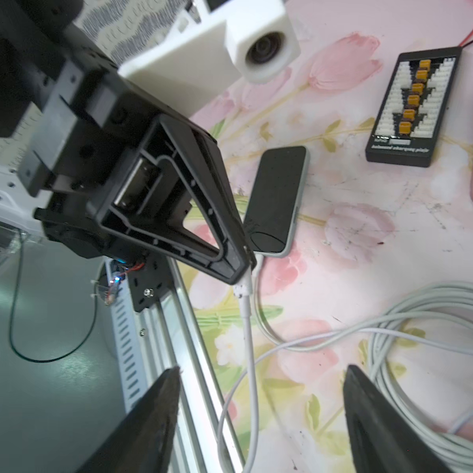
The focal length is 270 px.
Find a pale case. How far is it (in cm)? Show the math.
Location: (276, 200)
Opposite edges: (263, 255), (285, 147)
Span in pixels = √((285 − 263)² + (255 − 147)²) = 110 px
Physical span ≈ 15.0 cm
Depth = focal length × physical span / span in pixels = 270 × 15.0 / 110 = 36.8 cm
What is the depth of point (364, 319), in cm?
25.8
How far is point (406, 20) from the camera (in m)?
0.384
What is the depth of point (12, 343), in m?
0.501
